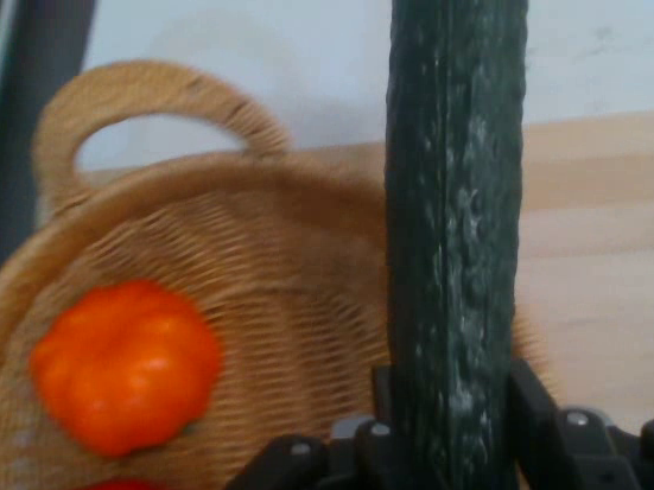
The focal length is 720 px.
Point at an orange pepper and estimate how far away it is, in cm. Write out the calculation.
Location: (126, 361)
Edge pixels: (58, 423), (197, 312)
Apparent size = sqrt((197 - 58)^2 + (423 - 312)^2) = 178 px
Actual size: about 7.3 cm
Depth = focal length * actual size / apparent size = 720 * 7.3 / 178 = 29.5 cm
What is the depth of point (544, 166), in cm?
33.6
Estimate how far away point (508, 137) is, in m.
0.160
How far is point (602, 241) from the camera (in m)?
0.325
